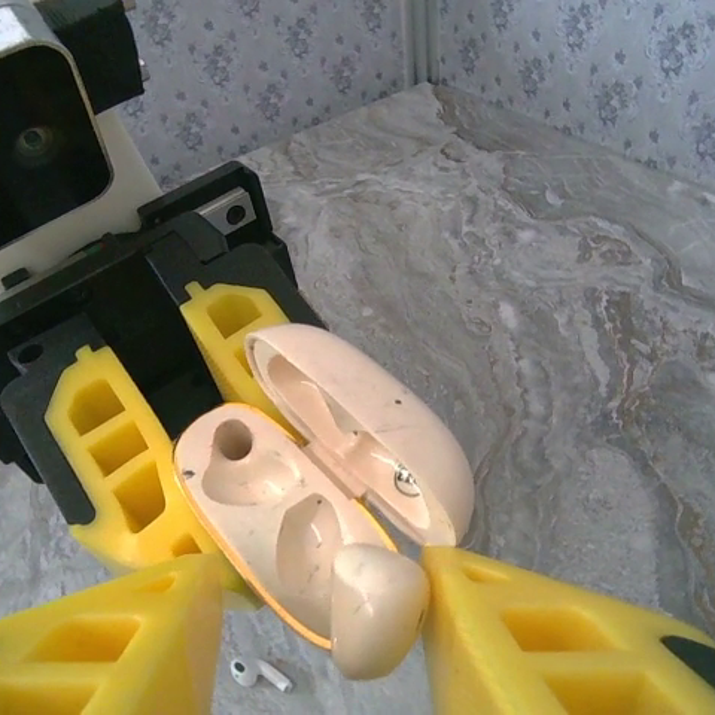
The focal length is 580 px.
To place the case at (x=279, y=499) at the earbud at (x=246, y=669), would a person move it down or up in the picture? Answer: down
If the goal is to move the gripper away from the earbud, is the correct sideways direction left or right? Answer: right
Camera-relative depth: does the earbud move closer or farther to get to the case at (x=279, y=499)? Answer: closer
